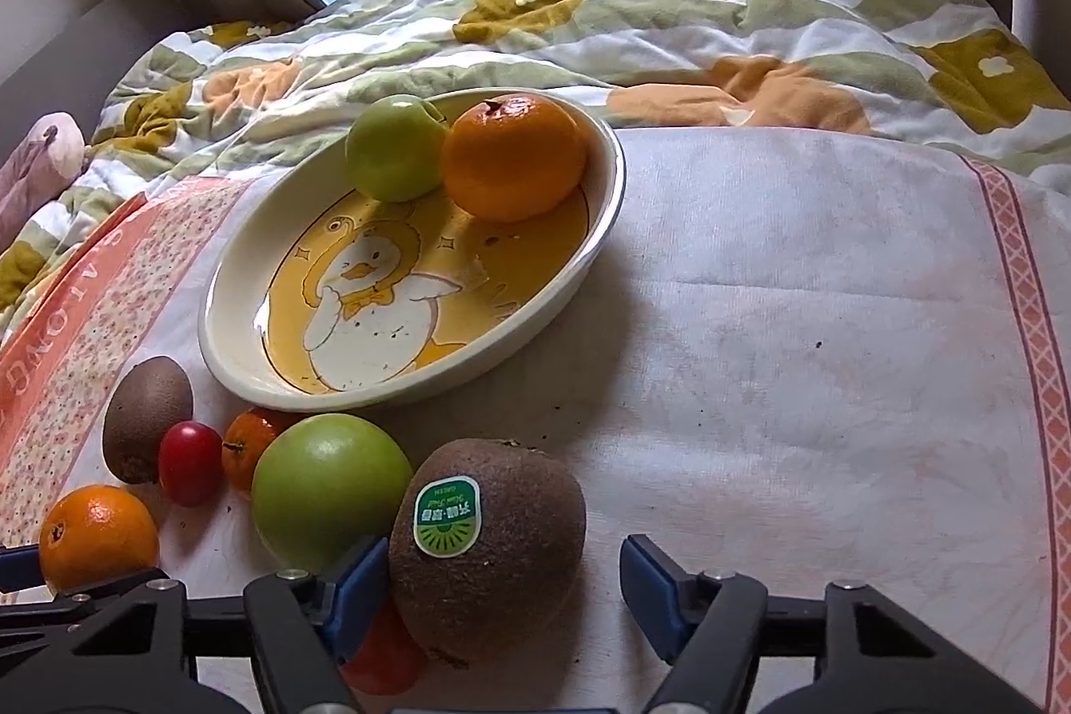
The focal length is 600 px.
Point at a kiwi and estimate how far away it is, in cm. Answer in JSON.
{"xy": [467, 608], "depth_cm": 12.3}
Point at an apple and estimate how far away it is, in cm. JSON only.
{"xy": [396, 135], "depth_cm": 25.9}
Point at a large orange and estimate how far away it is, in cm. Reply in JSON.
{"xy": [512, 161], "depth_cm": 22.4}
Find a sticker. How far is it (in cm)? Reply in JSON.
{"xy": [445, 518], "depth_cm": 12.9}
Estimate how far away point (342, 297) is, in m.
0.269
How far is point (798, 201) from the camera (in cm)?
22.4
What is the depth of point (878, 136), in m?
0.463
